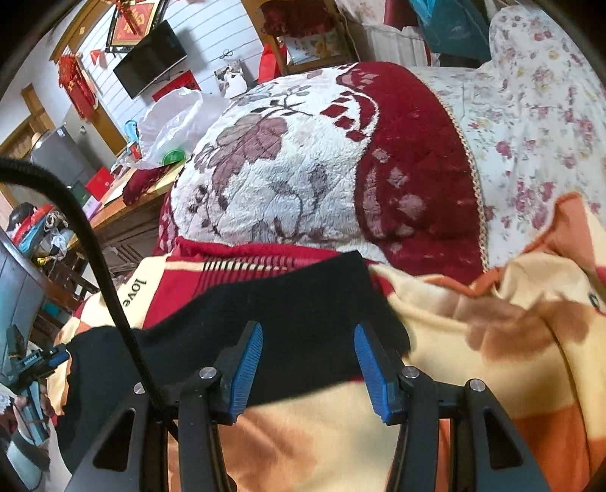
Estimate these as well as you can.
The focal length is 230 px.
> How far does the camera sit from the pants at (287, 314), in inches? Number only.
7.7
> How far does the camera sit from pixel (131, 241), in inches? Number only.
32.3
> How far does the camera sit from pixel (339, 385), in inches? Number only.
6.7
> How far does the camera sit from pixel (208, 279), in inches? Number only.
10.7
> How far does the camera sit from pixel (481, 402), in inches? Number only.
2.1
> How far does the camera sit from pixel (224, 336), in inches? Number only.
7.1
